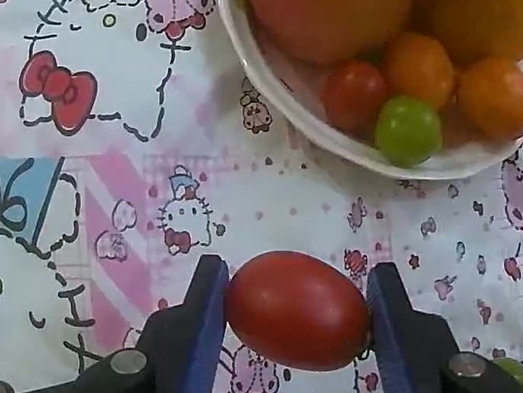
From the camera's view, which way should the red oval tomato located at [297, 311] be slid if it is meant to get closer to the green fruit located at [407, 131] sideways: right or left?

Right.

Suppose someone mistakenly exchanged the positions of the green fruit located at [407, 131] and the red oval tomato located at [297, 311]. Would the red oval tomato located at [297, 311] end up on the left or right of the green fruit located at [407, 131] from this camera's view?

Right.

